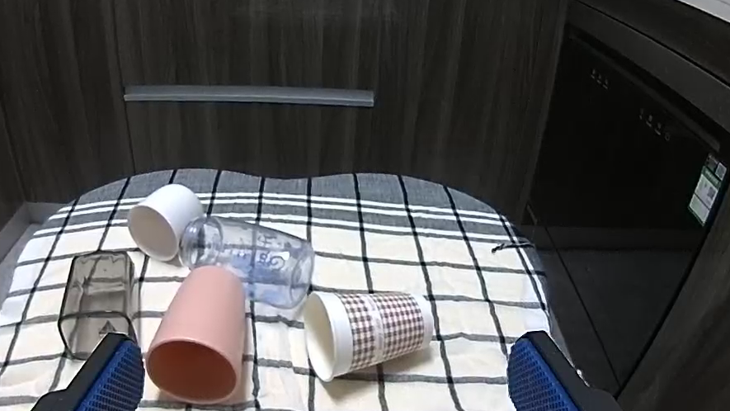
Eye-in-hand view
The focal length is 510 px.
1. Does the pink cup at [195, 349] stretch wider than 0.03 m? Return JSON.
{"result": true}
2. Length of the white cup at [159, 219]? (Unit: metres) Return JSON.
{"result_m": 0.085}
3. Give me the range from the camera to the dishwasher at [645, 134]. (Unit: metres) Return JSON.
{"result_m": 0.672}
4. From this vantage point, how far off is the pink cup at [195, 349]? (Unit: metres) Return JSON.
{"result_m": 0.371}
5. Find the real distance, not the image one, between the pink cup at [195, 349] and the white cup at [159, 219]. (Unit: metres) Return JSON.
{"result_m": 0.176}
